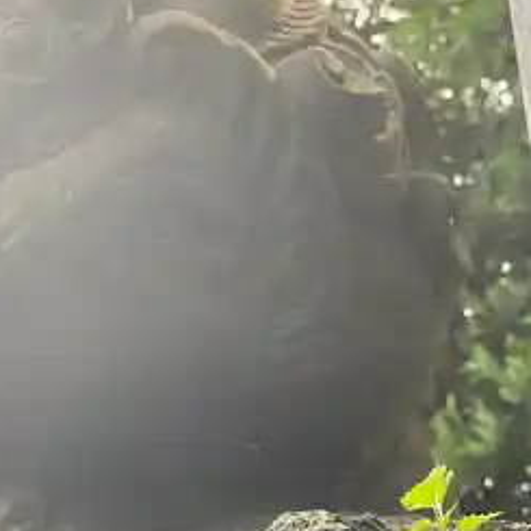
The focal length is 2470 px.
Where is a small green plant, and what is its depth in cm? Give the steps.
Location: (438, 510)
Edge pixels: (402, 501), (495, 519)
Size in pixels = √((495 − 402)² + (519 − 501)²) = 95 px
Real size ≈ 5.7 cm
Distance = focal length × real size ÷ size in pixels = 2470 × 5.7 ÷ 95 = 148.2 cm
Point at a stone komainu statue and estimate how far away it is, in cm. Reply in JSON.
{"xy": [146, 230], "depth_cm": 175.6}
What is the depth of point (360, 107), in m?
1.809
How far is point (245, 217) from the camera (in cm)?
178.6
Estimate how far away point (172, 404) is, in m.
1.798
